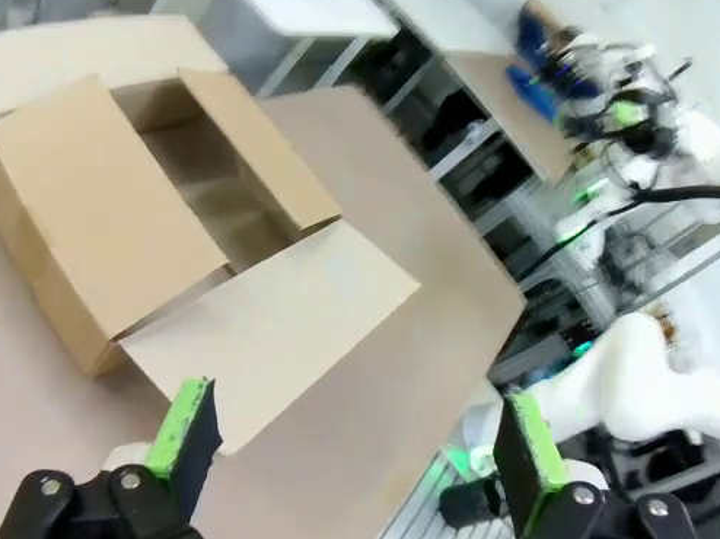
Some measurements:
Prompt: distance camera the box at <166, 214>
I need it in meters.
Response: 0.44 metres

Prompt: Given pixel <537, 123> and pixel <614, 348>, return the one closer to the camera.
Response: Pixel <614, 348>

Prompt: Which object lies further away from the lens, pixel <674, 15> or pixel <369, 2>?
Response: Pixel <674, 15>

